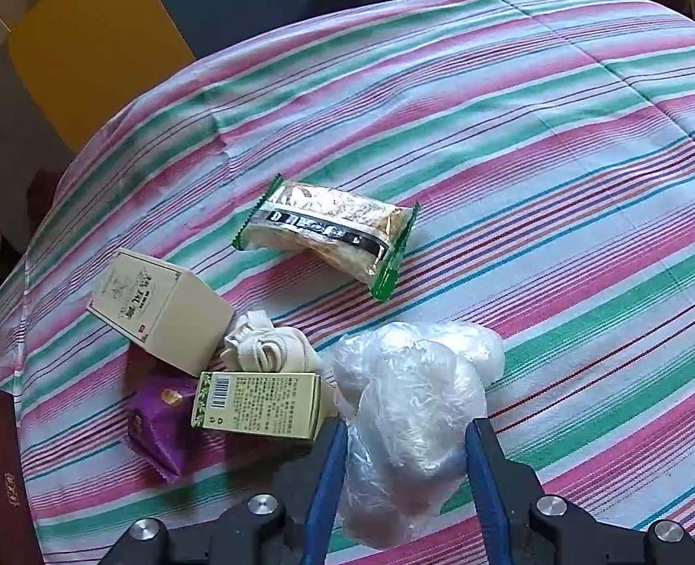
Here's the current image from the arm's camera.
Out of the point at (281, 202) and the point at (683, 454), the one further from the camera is the point at (281, 202).
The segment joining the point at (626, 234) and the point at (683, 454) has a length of 122 mm.
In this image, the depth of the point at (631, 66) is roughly 245 mm.
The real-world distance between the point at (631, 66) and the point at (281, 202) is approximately 311 mm.
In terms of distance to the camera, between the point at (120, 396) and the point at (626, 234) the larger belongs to the point at (120, 396).
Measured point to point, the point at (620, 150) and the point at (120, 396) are 390 mm apart.
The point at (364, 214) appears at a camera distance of 222 mm.
